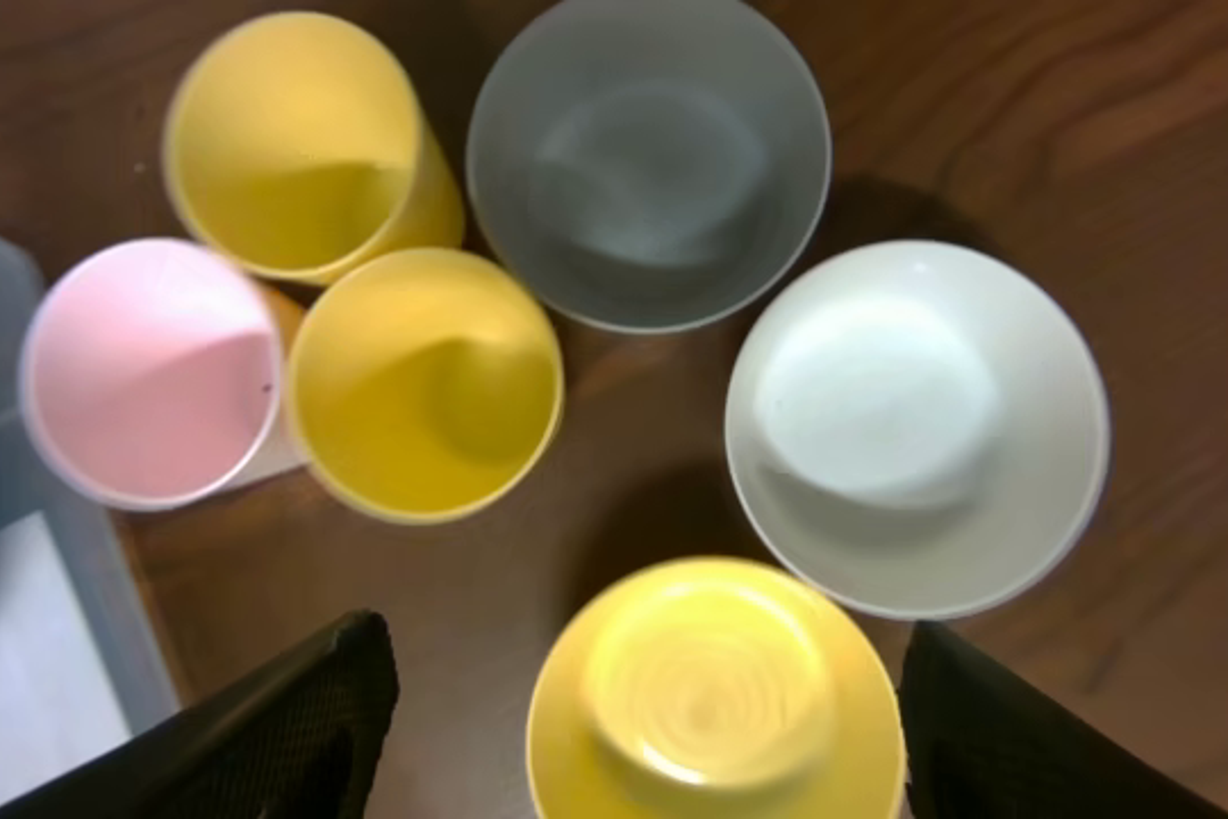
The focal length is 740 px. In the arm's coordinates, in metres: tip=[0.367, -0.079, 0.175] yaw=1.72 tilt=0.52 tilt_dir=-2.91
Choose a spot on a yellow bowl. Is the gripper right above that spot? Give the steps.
Yellow bowl: at (717, 715)
Going straight down, the gripper lands at: (661, 542)
Error right in the image: about 0.022 m
Error up in the image: about -0.064 m
Image right, in the arm's axes = (cos(yaw), sin(yaw)) = (cos(1.72), sin(1.72)) = (-0.149, 0.989)
Image up, in the arm's axes = (-sin(yaw), cos(yaw)) = (-0.989, -0.149)
Move = error right * image right + error up * image up = 0.022 * (-0.149, 0.989) + (-0.064) * (-0.989, -0.149) = (0.060, 0.031) m
Goal = tip + move = (0.367, -0.079) + (0.060, 0.031) = (0.427, -0.048) m
Distance to move = sqrt(0.060^2 + 0.031^2) = 0.068 m
Lined up (within 0.02 m)? 0.068 >= 0.02, so no
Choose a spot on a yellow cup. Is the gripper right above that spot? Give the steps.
Yellow cup: at (308, 174)
Going straight down, the gripper lands at: (661, 542)
Error right in the image: about -0.128 m
Error up in the image: about 0.132 m
Image right, in the arm's axes = (cos(yaw), sin(yaw)) = (cos(1.72), sin(1.72)) = (-0.149, 0.989)
Image up, in the arm's axes = (-sin(yaw), cos(yaw)) = (-0.989, -0.149)
Move = error right * image right + error up * image up = -0.128 * (-0.149, 0.989) + 0.132 * (-0.989, -0.149) = (-0.111, -0.146) m
Goal = tip + move = (0.367, -0.079) + (-0.111, -0.146) = (0.256, -0.225) m
Distance to move = sqrt((-0.111)^2 + (-0.146)^2) = 0.183 m
Lined up (within 0.02 m)? 0.183 >= 0.02, so no
